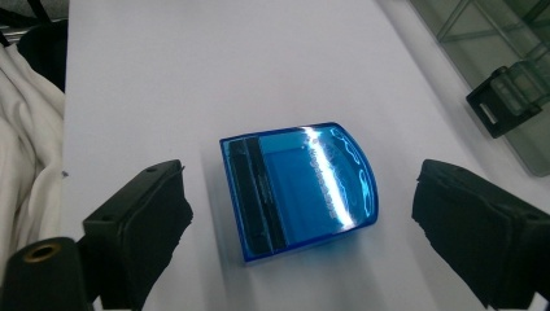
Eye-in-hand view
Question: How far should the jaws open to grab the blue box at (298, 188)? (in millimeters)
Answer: 58 mm

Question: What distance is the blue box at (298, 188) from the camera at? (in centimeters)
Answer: 11.0 cm

